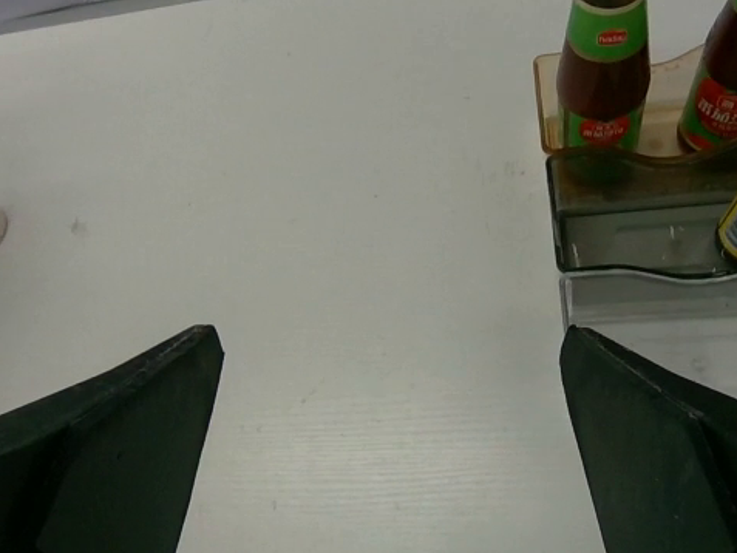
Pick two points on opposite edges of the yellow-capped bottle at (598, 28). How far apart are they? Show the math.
Actual span ≈ 3.9 cm
Endpoints: (567, 26), (646, 31)
Apparent span = √((646 - 567)² + (31 - 26)²) = 79 px
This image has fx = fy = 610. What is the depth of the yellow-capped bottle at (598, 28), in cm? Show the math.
Depth = focal length × actual span / apparent span = 610 × 3.9 / 79 = 30.1 cm
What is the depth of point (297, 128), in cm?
51.4
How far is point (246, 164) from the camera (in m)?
0.510
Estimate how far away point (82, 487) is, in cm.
8.5
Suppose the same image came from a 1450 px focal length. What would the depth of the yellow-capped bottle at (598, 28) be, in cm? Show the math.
Depth = focal length × actual span / apparent span = 1450 × 3.9 / 79 = 71.6 cm
